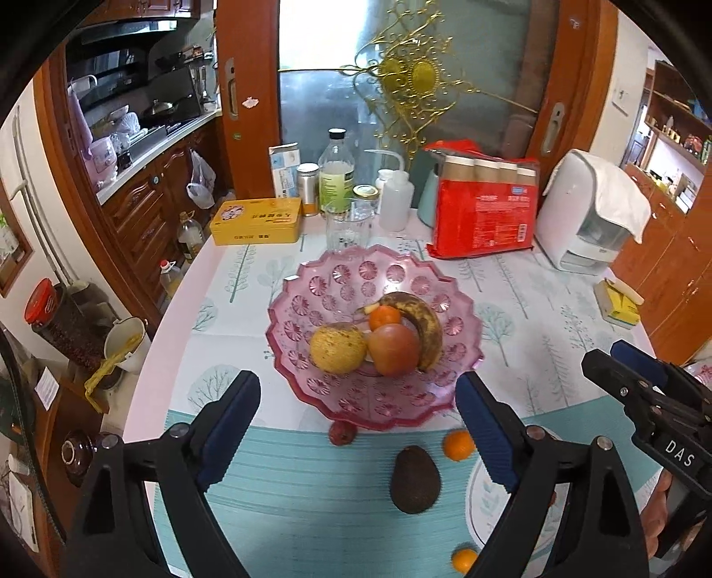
Length of the straight line joining the banana at (427, 329) and the small red fruit at (341, 432), in meters? -> Around 0.173 m.
Looking at this photo, what's the depth of the banana at (427, 329), in meters? -> It's about 0.357 m away.
Of the spot at (358, 419) and the spot at (438, 447), which one is farther from the camera? -> The spot at (438, 447), it's more distant.
Give me the depth of the spot at (438, 95). Give it in meters. -> Around 0.444 m.
